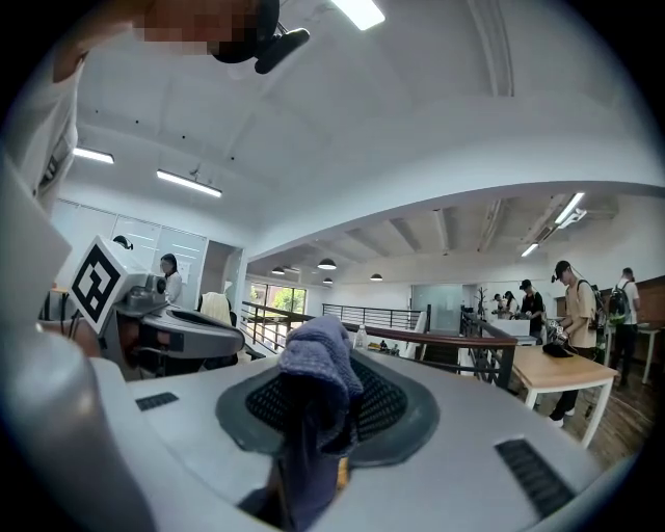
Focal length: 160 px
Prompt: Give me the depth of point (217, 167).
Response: 235.9 centimeters.

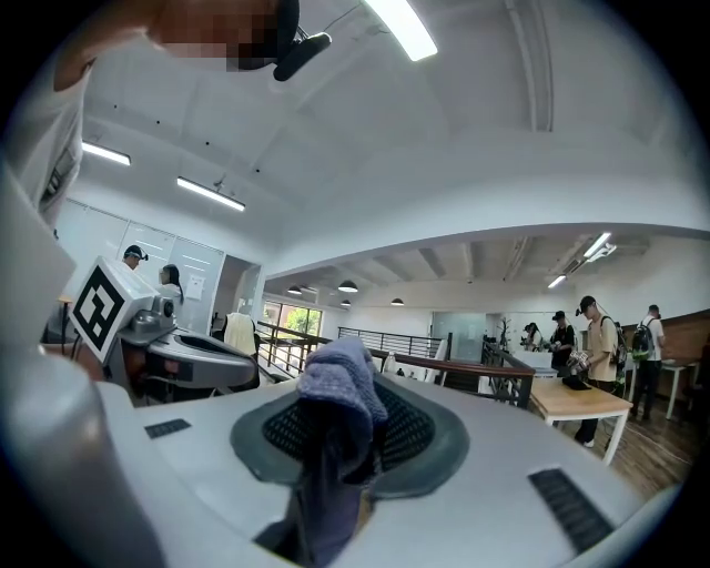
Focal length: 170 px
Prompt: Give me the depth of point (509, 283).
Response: 441.1 centimeters.

